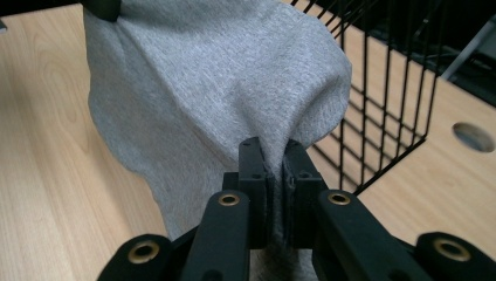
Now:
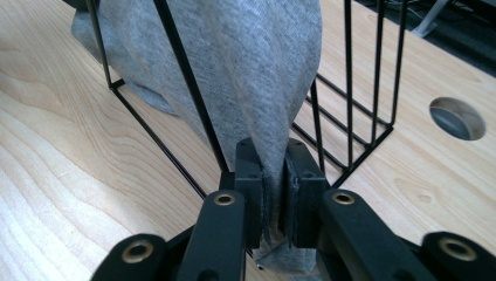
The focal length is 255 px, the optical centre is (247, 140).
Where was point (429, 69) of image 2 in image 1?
[452, 103]
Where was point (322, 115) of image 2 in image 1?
[373, 124]
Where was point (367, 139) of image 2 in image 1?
[408, 144]
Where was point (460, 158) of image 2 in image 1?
[475, 163]
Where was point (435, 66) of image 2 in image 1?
[456, 101]
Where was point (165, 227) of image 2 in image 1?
hidden
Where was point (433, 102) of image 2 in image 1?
[455, 125]
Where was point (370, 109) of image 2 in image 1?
[408, 124]
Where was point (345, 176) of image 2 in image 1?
[392, 163]
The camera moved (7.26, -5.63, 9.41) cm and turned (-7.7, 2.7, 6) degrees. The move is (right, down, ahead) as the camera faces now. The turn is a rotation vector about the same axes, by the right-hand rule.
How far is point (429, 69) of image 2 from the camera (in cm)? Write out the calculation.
Same point in image 1: (452, 103)
Lens distortion: small
Corrected for the turn = (452, 103) rotated by (7.7, -2.7, -6) degrees = (433, 48)
Shift in y = 48 − 69 = -21 px
Pixels from centre = 48 − 140 = -92 px
Depth = (focal length × move down − pixels from centre × move ahead) / shift = (255 × (-5.63) − (-92) × 9.41) / (-21) = (-1435.65 − (-865.72)) / (-21) = -569.93 / (-21) = 27.1 cm
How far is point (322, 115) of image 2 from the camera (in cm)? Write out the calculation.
Same point in image 1: (373, 124)
Lens distortion: small
Corrected for the turn = (373, 124) rotated by (7.7, -2.7, -6) degrees = (357, 77)
Shift in y = 77 − 115 = -38 px
Pixels from centre = 77 − 140 = -63 px
Depth = (focal length × move down − pixels from centre × move ahead) / shift = (255 × (-5.63) − (-63) × 9.41) / (-38) = (-1435.65 − (-592.83)) / (-38) = -842.82 / (-38) = 22.2 cm
